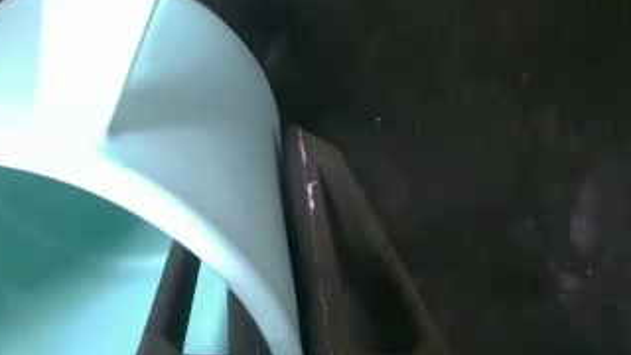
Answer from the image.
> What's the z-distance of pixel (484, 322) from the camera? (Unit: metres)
About 0.192 m from the camera.
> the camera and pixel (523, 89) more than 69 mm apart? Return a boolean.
true
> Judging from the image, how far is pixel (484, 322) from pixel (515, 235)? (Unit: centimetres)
They're about 2.8 cm apart.
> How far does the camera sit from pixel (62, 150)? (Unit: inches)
That's 2.6 in.
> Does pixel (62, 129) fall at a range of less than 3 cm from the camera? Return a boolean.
false
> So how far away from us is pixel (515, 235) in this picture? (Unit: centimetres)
Roughly 18.3 cm.
